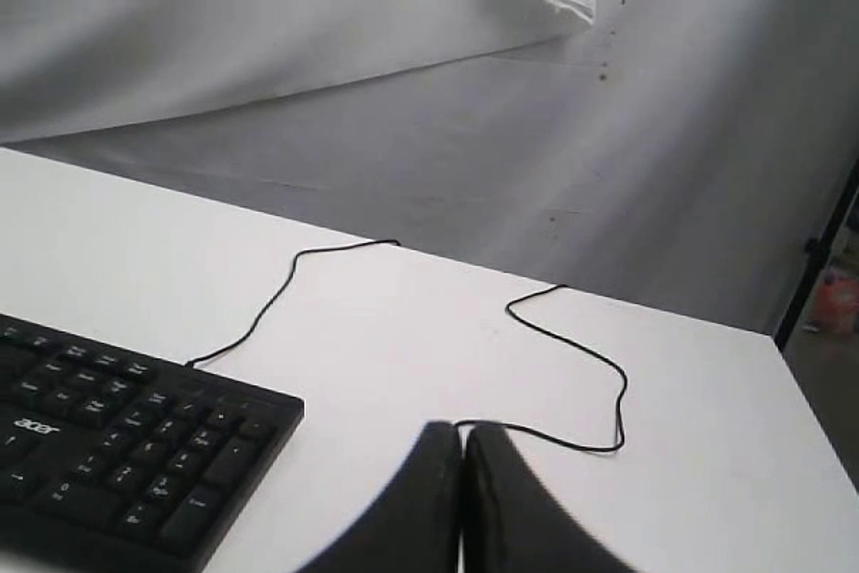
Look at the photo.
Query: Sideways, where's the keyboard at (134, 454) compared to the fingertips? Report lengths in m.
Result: Left 0.157 m
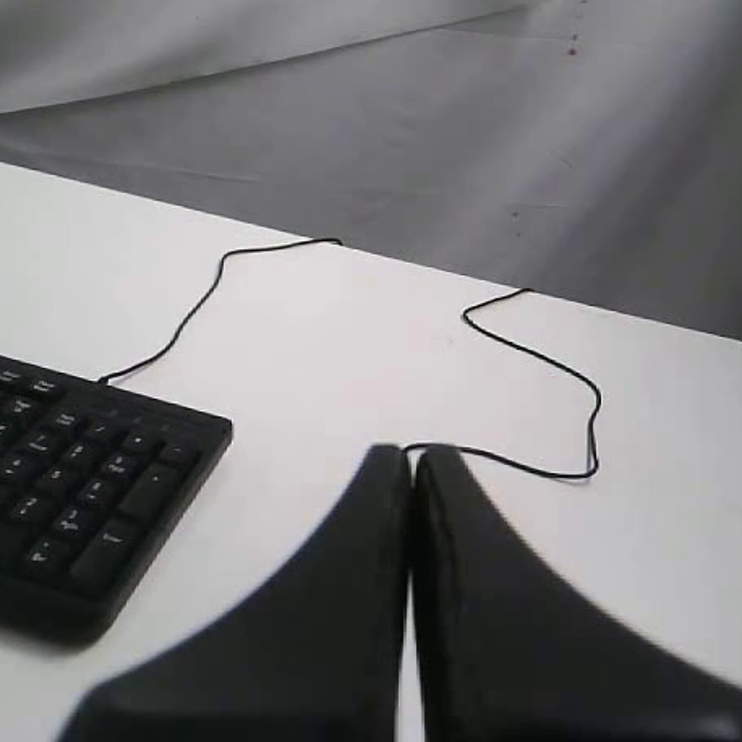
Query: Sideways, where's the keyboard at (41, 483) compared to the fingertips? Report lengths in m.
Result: Left 0.156 m
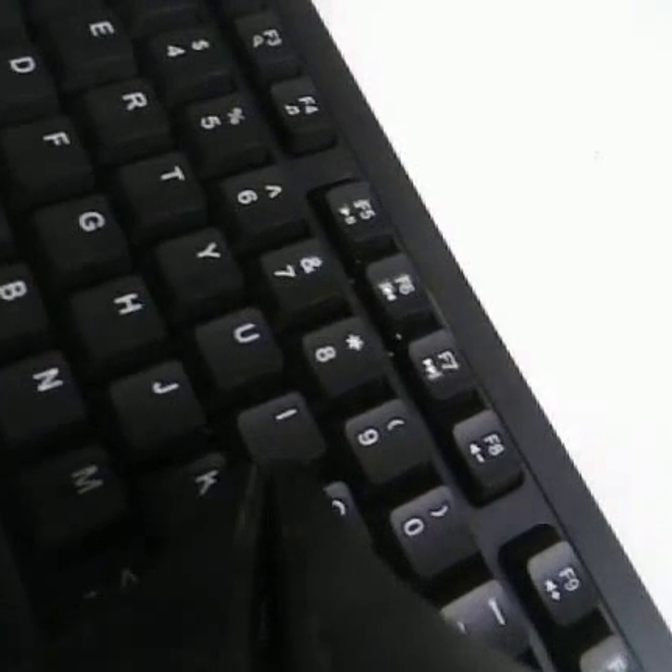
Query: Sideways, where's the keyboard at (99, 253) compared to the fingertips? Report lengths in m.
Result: Left 0.031 m
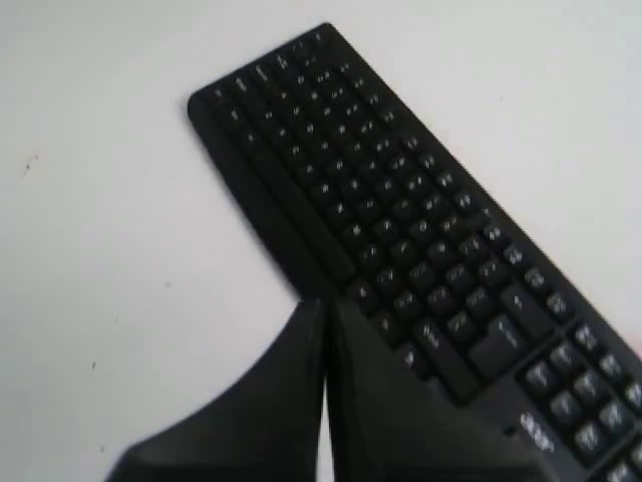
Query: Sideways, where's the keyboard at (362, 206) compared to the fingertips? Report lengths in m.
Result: Right 0.030 m
